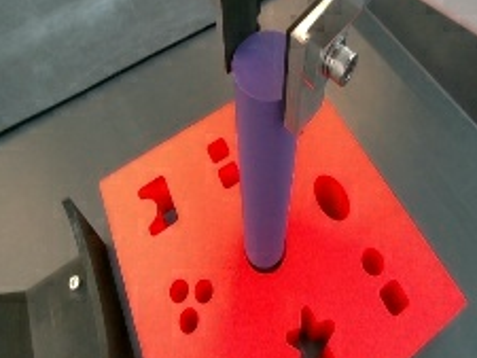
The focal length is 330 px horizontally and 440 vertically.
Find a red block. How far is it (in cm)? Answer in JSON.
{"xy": [357, 280], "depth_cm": 25.9}
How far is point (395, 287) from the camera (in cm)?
26.0
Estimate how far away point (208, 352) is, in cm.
24.1
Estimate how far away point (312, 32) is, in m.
0.111
